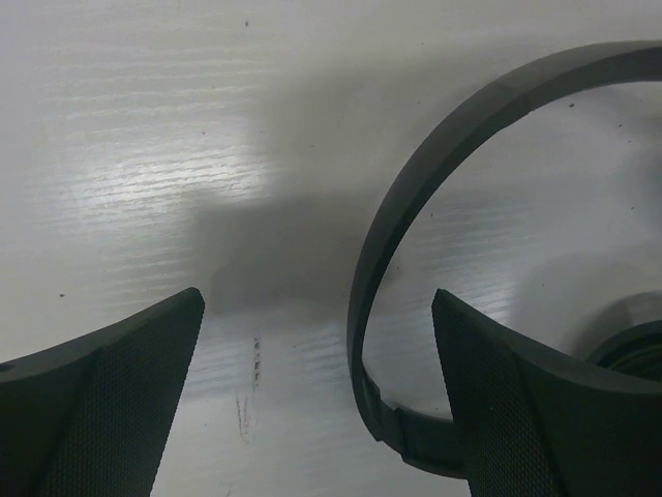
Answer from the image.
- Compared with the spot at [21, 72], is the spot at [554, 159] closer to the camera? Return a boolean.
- False
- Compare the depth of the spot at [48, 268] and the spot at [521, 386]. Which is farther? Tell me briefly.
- Probably the spot at [48, 268].
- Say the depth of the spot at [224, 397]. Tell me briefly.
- Maybe 17.1 cm.
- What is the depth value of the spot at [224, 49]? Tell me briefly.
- 14.2 cm or so.
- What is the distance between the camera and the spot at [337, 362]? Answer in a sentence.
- It's 17.3 cm away.
